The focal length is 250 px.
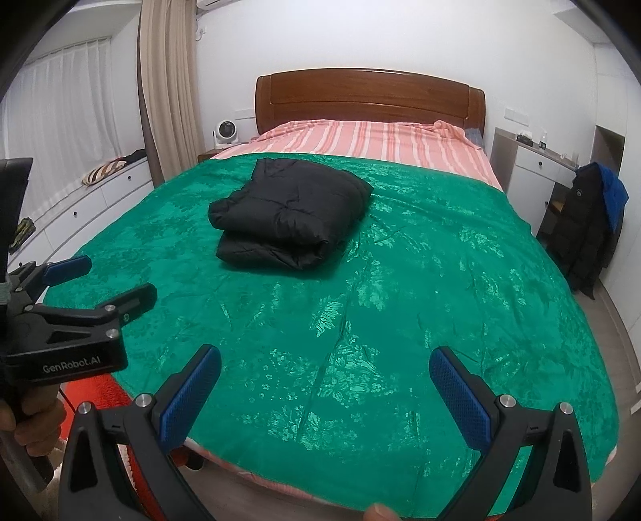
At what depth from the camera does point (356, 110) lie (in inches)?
62.40

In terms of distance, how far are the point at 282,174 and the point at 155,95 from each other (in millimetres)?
2162

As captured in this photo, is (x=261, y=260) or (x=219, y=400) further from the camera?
(x=261, y=260)

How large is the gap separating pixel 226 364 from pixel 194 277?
0.21 meters

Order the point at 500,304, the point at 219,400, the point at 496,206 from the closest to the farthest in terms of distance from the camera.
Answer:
the point at 219,400 < the point at 500,304 < the point at 496,206

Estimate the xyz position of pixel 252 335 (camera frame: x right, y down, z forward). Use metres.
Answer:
(-0.102, 0.085, 0.329)

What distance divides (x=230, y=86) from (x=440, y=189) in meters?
2.16

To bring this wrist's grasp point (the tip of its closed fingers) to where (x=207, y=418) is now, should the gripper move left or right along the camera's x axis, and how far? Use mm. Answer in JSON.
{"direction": "left", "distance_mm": 138}

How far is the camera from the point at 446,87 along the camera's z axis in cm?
132.1

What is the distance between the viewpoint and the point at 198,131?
2.04m

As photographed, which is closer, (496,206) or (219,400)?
(219,400)

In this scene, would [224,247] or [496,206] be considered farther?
[496,206]

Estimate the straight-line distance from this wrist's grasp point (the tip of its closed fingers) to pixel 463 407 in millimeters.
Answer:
77

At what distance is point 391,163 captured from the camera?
3.427ft

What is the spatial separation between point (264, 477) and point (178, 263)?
438 millimetres

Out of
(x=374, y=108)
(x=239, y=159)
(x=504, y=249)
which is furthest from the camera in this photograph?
(x=374, y=108)

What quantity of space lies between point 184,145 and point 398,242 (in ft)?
7.97

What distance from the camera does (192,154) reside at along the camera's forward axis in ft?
6.73

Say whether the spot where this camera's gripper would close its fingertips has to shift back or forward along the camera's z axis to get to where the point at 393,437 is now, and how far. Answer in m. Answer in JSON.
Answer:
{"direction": "forward", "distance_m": 0.090}

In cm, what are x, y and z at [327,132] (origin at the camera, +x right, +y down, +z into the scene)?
(1.7, -94.0, 144.5)

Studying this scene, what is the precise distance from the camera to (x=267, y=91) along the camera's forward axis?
5.359ft

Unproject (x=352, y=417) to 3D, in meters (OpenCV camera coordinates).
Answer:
(0.030, 0.159, 0.241)

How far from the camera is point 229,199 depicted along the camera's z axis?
0.45 meters

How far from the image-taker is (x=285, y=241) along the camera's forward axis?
0.41 metres

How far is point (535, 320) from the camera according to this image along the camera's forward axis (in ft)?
1.09

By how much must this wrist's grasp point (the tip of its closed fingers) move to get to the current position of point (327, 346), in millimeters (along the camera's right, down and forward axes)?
(2, 58, 188)

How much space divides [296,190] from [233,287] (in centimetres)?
21.1
